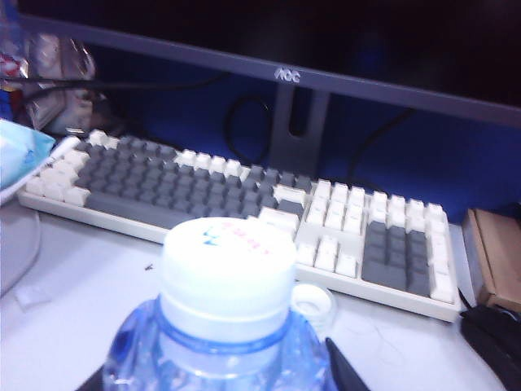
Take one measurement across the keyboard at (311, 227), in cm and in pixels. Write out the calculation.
Real size ≈ 43.2 cm
Opposite edges: (56, 159), (453, 265)
Size in pixels = sqrt((453 - 56)^2 + (265 - 159)^2) = 411 px
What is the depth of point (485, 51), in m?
0.294
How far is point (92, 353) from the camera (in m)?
0.270
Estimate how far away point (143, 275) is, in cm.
34.2
